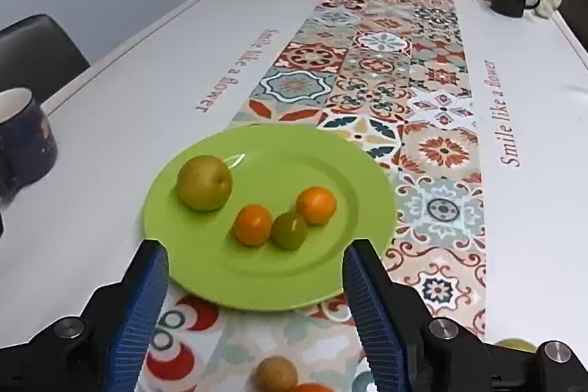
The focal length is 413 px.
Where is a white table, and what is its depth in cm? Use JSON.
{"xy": [583, 213], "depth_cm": 32.3}
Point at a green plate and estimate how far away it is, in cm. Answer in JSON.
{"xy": [316, 280], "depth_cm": 28.9}
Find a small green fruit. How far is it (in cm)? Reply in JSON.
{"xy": [290, 230], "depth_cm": 31.7}
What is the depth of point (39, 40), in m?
0.608
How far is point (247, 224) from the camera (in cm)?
32.1
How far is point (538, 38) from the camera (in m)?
0.676
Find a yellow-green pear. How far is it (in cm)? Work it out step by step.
Pixel: (205, 184)
Opposite edges: (204, 155), (204, 213)
Span in pixels = 213 − 155 = 58 px
True span ≈ 4.9 cm
Distance from the camera = focal length × true span ÷ span in pixels = 413 × 4.9 ÷ 58 = 34.9 cm
